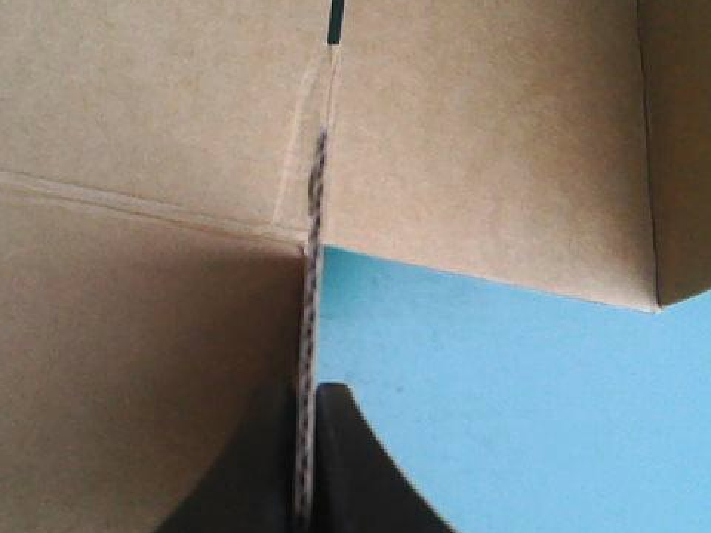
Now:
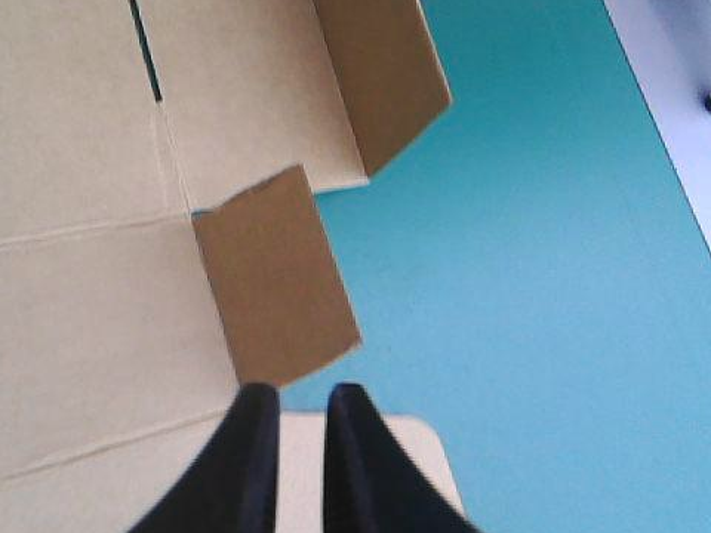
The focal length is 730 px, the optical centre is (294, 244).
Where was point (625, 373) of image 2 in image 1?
[664, 491]
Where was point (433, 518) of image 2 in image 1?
on the gripper
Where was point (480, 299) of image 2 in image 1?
[526, 352]
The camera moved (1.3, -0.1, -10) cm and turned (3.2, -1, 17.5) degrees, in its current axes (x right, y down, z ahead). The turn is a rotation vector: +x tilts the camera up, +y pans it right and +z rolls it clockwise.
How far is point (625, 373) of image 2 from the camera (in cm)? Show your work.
Same point in image 1: (664, 491)
Lens distortion: small
Without the rotation = (664, 491) rotated by (-3.2, 1, -17.5) degrees = (751, 410)
Parallax in x = 751 - 625 = 126 px
Pixels from centre = 751 - 294 = 457 px
Depth = (focal length * move right - pixels from centre * move ahead) / parallax = (730 * 1.3 - 457 * (-10)) / 126 = (949 - (-4570)) / 126 = 5519 / 126 = 43.8 cm
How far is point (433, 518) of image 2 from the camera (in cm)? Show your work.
Same point in image 1: it moves with the camera, so can't triangulate
Depth: about 8.1 cm
